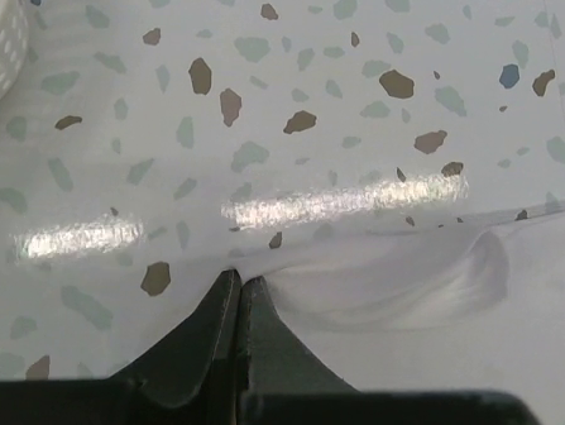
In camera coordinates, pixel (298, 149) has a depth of twenty-seven centimetres.
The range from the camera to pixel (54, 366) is twenty-five centimetres.
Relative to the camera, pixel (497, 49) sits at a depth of twenty-nine centimetres.
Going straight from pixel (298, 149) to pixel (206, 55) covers seven centimetres.
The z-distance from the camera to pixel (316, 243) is twenty-seven centimetres.
